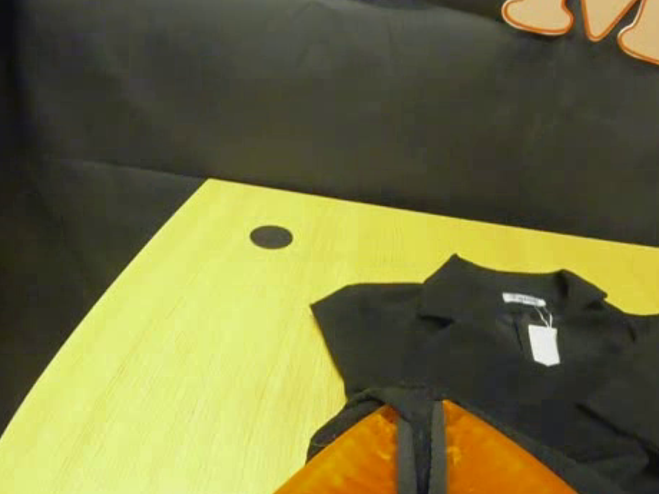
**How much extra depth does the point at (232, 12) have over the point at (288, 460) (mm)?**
Looks like 267mm.

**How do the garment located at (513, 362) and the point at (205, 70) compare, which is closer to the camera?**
The garment located at (513, 362) is closer to the camera.

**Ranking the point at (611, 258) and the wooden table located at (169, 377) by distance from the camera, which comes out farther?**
It's the point at (611, 258).

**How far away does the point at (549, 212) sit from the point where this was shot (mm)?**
661mm or so.

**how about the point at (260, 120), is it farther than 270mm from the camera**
yes

